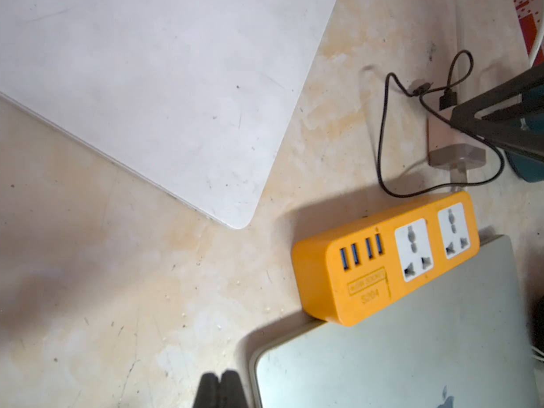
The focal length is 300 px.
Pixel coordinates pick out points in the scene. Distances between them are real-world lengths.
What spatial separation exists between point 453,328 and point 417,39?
239 millimetres

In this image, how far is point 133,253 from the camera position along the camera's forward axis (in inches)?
5.58

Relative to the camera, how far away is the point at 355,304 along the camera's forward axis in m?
0.19

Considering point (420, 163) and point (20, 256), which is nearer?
point (20, 256)

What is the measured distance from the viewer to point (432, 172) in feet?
0.99

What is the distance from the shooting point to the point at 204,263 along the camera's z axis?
164 millimetres

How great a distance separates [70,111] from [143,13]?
6.1 centimetres

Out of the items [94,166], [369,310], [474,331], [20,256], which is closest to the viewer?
[20,256]

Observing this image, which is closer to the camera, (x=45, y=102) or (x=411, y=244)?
(x=45, y=102)

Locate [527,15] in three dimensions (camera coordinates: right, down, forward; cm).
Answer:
(33.3, -23.6, 48.5)

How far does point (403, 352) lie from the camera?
0.762ft

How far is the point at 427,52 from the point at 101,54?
29.5 cm

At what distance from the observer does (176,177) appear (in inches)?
5.79

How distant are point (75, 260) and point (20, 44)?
0.300 feet

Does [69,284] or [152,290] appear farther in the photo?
[152,290]

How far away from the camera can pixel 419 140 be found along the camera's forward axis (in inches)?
11.65

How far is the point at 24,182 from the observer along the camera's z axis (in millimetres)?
117

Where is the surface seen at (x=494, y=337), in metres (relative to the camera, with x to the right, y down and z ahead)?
(0.193, 0.113, 0.304)

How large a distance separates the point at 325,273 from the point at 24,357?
156 mm

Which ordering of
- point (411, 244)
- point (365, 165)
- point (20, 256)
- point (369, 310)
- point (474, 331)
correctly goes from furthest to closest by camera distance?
1. point (474, 331)
2. point (365, 165)
3. point (411, 244)
4. point (369, 310)
5. point (20, 256)

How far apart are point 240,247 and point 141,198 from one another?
6.5cm

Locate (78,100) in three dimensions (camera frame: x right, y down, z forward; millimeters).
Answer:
(-88, -44, 123)

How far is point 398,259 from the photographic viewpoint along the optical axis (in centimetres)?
21.2
